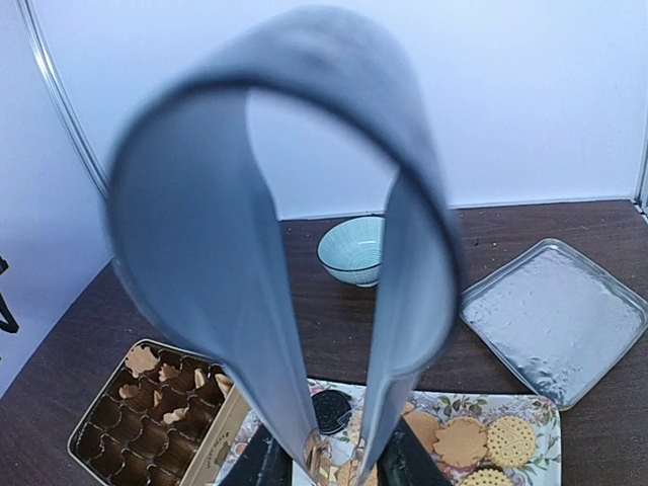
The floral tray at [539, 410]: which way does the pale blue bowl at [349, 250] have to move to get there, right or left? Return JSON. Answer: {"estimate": "right"}
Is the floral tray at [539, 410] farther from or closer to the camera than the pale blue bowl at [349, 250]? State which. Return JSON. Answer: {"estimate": "closer"}
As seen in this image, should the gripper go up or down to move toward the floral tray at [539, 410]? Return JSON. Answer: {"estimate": "down"}
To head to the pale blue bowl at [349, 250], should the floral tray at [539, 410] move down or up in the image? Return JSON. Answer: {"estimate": "up"}
